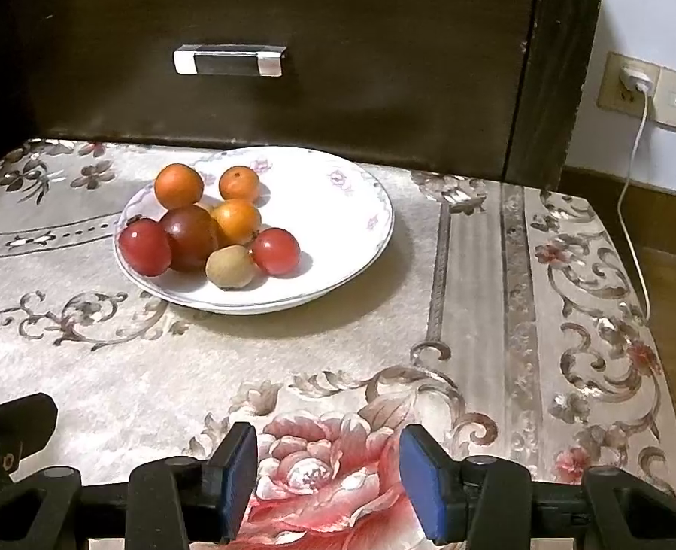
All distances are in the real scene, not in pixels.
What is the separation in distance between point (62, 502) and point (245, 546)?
0.163 metres

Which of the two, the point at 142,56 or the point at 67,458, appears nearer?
the point at 67,458

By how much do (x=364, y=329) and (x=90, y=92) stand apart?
34.1 centimetres

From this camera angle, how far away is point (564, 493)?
0.083 meters

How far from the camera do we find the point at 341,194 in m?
0.391

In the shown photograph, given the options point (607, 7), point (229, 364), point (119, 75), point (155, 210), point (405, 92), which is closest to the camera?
point (229, 364)

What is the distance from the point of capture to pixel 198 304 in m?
0.286

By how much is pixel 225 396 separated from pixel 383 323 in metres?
0.099

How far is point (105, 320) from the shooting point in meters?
0.321

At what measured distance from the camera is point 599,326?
12.40 inches

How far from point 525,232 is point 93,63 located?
1.274 ft

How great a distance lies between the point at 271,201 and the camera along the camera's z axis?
15.92 inches

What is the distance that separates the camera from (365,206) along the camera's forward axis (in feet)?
1.221

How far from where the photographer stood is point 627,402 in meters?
0.269

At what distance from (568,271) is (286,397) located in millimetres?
208

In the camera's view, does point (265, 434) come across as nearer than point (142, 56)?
Yes

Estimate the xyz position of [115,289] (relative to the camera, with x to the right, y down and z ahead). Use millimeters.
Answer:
(-145, 8, 343)

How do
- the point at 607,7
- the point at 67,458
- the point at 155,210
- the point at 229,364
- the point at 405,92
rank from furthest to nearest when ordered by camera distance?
the point at 607,7
the point at 405,92
the point at 155,210
the point at 229,364
the point at 67,458

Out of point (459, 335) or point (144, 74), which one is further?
point (144, 74)

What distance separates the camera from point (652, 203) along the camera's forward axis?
789mm

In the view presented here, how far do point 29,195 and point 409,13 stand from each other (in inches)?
13.57

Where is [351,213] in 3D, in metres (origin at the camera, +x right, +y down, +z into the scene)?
(0.009, -0.042, 0.378)

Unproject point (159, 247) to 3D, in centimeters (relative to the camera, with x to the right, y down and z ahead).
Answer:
(-10.0, -1.6, 30.4)
